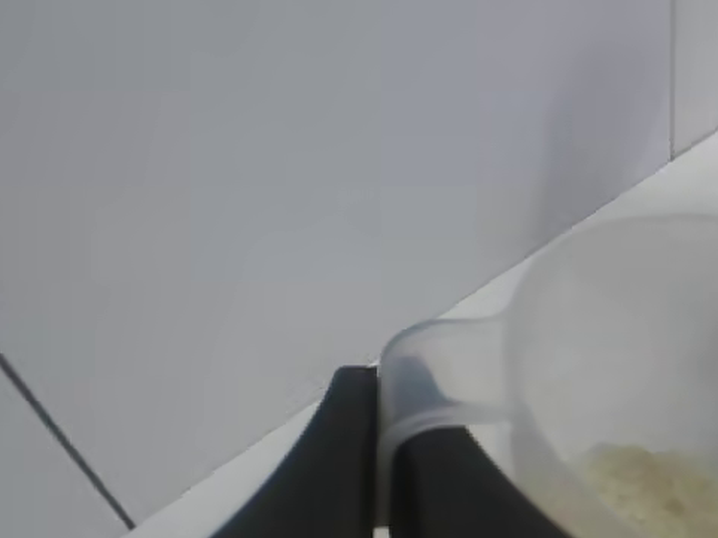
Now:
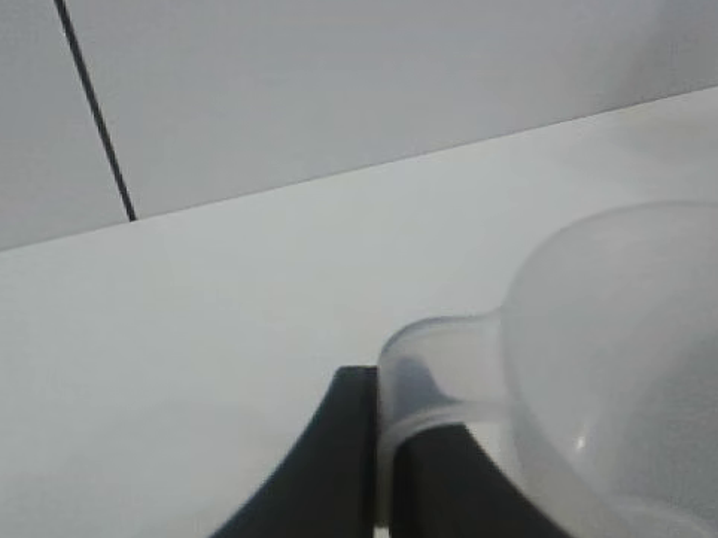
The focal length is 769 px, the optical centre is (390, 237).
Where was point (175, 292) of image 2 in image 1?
out of view
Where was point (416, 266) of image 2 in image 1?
hidden
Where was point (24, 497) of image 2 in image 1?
out of view
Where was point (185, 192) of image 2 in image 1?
[185, 464]
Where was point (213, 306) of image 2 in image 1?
out of view
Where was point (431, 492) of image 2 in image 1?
on the gripper
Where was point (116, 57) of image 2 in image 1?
[96, 376]
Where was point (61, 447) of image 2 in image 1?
out of view
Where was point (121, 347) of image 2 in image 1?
out of view
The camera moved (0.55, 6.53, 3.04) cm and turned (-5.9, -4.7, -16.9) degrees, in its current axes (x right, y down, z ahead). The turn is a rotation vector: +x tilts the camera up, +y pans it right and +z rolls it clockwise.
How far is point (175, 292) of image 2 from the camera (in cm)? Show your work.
Same point in image 1: out of view, so can't triangulate
Depth by eye ≈ 33.7 cm
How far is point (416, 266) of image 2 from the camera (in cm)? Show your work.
Same point in image 1: hidden, so can't triangulate
Depth by eye ≈ 33.9 cm
